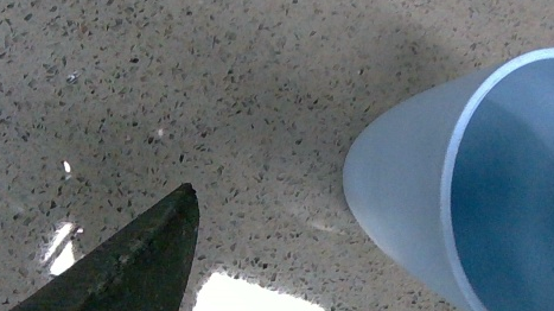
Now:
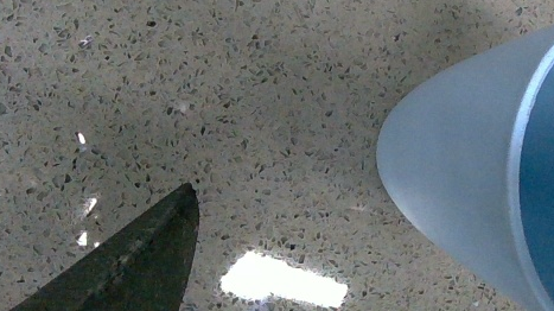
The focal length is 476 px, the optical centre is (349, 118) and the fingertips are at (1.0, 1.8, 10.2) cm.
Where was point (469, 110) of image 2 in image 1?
[414, 143]
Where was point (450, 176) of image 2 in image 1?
[400, 200]
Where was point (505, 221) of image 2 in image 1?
[440, 240]
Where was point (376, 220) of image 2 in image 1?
[343, 239]
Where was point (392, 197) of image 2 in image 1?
[357, 218]
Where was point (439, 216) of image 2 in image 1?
[394, 235]
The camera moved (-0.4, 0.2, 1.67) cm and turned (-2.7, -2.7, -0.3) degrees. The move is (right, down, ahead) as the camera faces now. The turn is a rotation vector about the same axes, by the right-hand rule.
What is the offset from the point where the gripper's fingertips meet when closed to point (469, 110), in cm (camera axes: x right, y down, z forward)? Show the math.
In image 1: (414, 143)
Lens distortion: small
Without the rotation = (414, 143) rotated by (2.7, 2.7, 0.3) degrees = (437, 121)
Parallax in x = 437 - 469 = -32 px
Pixels from centre = 437 - 349 = 88 px
Depth = (focal length · move right - pixels from centre · move ahead) / parallax = (476 · (-0.4) - 88 · 1.67) / (-32) = (-190.4 - 146.96) / (-32) = -337.36 / (-32) = 10.5 cm
Right of the camera = (x - centre x) · depth / focal length = (469 - 349) · 10.5 / 476 = 2.6 cm
Down from the camera = (y - centre y) · depth / focal length = (110 - 118) · 10.5 / 476 = -0.2 cm
From the fingertips = (right, down, depth) - fingertips = (2.6, -0.2, 10.5) - (1.0, 1.8, 10.2) = (1.6, -2.0, 0.3) cm
Between the fingers? maybe
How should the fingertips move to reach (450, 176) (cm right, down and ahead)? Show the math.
In image 1: (400, 200)
Lens distortion: small
Without the rotation = (400, 200) rotated by (2.7, 2.7, 0.3) degrees = (422, 178)
Parallax in x = 422 - 450 = -28 px
Pixels from centre = 422 - 349 = 73 px
Depth = (focal length · move right - pixels from centre · move ahead) / parallax = (476 · (-0.4) - 73 · 1.67) / (-28) = (-190.4 - 121.91) / (-28) = -312.31 / (-28) = 11.2 cm
Right of the camera = (x - centre x) · depth / focal length = (450 - 349) · 11.2 / 476 = 2.4 cm
Down from the camera = (y - centre y) · depth / focal length = (176 - 118) · 11.2 / 476 = 1.4 cm
From the fingertips = (right, down, depth) - fingertips = (2.4, 1.4, 11.2) - (1.0, 1.8, 10.2) = (1.4, -0.4, 1.0) cm
Between the fingers? maybe
